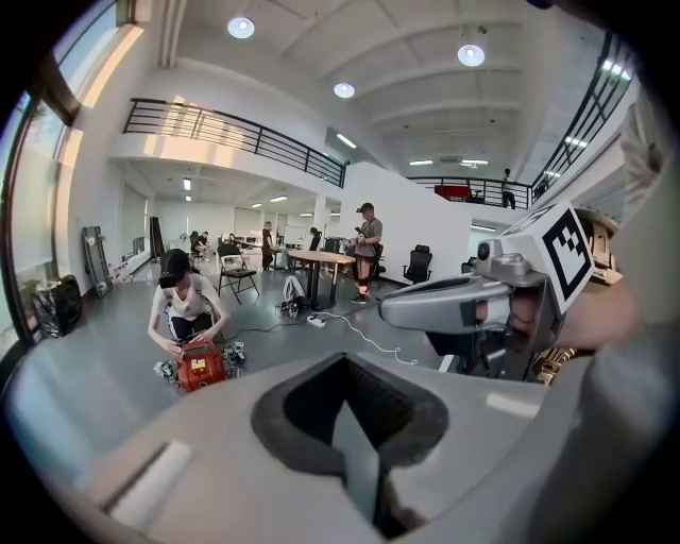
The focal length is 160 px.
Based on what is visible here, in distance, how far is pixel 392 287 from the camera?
3811 millimetres

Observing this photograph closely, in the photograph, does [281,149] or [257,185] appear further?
[257,185]

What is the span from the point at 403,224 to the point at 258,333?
3.887 meters

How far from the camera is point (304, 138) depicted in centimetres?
378.7

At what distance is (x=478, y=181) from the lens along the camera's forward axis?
12.832 feet

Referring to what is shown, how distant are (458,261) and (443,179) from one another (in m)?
3.212

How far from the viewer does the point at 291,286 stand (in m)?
2.159

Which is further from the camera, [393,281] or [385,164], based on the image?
[385,164]

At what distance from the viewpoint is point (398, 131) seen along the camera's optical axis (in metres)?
5.024

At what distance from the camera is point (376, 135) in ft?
18.349

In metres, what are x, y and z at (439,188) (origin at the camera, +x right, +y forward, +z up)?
(3.137, 4.529, 2.794)

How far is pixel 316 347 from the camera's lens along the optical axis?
140.7cm

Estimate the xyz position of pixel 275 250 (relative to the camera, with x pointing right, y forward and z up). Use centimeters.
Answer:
(-184.0, 408.9, 60.4)

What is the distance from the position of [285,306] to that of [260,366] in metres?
0.993

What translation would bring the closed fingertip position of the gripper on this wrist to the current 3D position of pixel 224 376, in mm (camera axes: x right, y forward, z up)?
(-549, 442, -417)

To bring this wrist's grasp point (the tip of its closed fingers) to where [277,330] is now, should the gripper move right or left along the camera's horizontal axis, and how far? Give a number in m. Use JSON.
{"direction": "left", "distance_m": 0.706}

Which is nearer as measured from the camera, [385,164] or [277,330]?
[277,330]

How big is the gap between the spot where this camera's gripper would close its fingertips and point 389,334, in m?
1.875

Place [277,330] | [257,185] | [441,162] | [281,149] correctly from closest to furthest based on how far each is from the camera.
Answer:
1. [277,330]
2. [281,149]
3. [257,185]
4. [441,162]

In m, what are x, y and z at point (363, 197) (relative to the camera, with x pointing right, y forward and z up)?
(0.588, 4.604, 2.303)

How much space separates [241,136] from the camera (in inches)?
104.47

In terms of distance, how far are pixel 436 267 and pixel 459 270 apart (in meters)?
0.543

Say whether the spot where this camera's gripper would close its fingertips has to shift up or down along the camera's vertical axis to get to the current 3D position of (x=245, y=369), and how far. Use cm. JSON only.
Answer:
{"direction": "down", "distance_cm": 67.4}

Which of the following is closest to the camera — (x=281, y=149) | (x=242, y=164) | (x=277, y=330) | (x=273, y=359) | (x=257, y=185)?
(x=273, y=359)

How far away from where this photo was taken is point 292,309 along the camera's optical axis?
1.915 meters

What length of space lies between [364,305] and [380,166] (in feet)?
22.670

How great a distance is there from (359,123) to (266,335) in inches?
284.70
